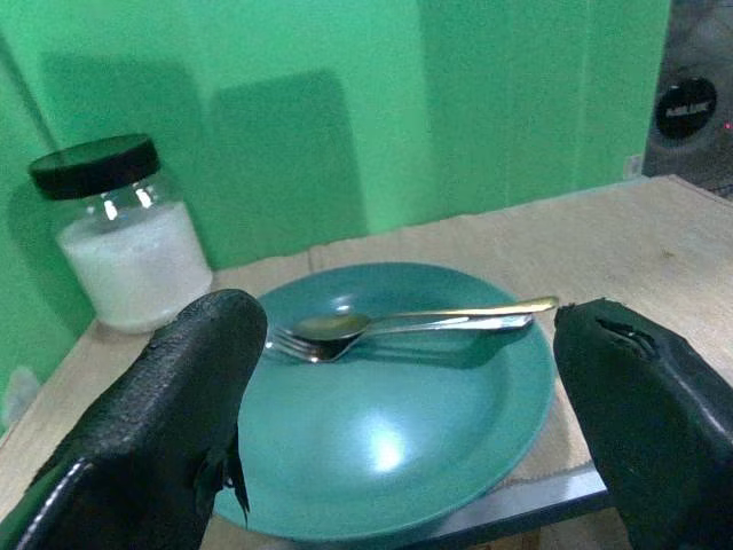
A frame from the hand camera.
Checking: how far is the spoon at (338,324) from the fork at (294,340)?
34 mm
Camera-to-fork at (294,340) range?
341 mm
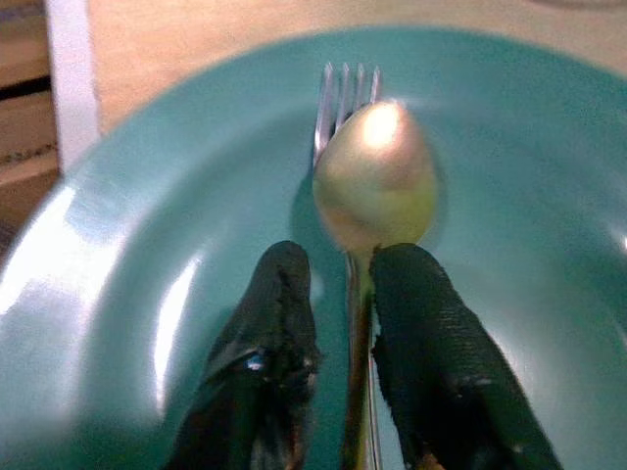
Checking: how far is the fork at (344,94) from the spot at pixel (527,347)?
94 mm
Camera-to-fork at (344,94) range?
130 mm
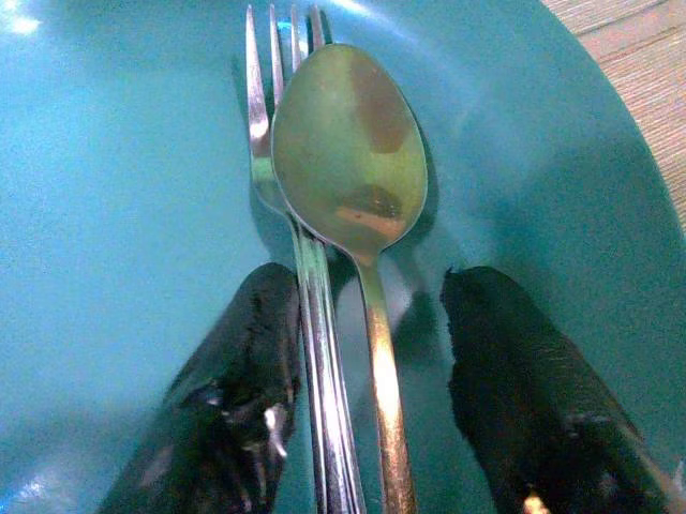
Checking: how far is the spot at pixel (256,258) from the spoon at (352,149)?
35 mm
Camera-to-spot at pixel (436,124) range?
120 mm
